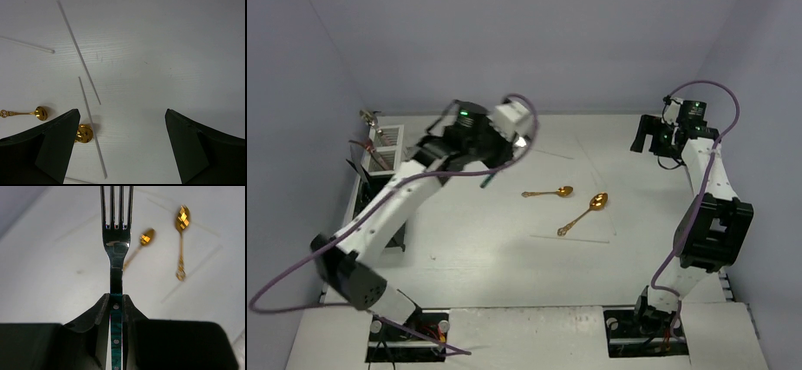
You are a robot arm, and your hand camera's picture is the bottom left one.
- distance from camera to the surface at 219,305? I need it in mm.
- I'd say 396 mm.
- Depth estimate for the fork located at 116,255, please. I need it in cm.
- Close to 12.8 cm.
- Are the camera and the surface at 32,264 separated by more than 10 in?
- yes
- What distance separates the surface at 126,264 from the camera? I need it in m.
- I'd say 0.424 m.
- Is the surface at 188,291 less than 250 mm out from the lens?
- no
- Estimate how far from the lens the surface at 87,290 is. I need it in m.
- It's about 0.425 m away.
